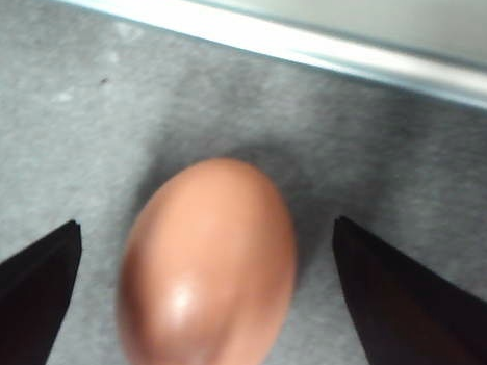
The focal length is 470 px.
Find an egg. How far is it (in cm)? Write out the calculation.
Pixel: (209, 267)
Edge pixels: (122, 265), (296, 265)
Size in the image = 296 - 122 = 174 px
Real size ≈ 4.3 cm
Depth = focal length × real size / size in the image = 470 × 4.3 / 174 = 11.6 cm
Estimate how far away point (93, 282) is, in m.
0.141
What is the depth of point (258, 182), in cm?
11.6
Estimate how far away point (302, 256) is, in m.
0.134
